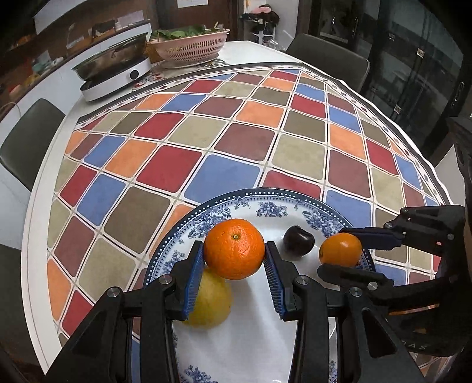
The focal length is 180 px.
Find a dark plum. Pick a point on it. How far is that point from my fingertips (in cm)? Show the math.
Where the fingertips would meet: pixel (233, 247), depth ≈ 13.1 cm
Dark plum: pixel (298, 242), depth ≈ 14.0 cm
Ahead = object depth - fingertip depth = 14.0 - 13.1 = 0.9 cm
Right of the fingertips ≈ 5.3 cm
Down from the fingertips ≈ 0.0 cm
Total distance = √(ahead² + right² + down²) = √(0.9² + 5.3² + 0.0²) = 5.4 cm
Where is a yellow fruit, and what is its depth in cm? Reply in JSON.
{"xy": [211, 306], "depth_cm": 10.0}
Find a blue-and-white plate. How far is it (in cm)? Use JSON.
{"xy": [254, 196], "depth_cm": 17.3}
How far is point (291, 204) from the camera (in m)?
0.169
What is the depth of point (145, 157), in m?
0.223
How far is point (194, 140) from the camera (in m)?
0.236
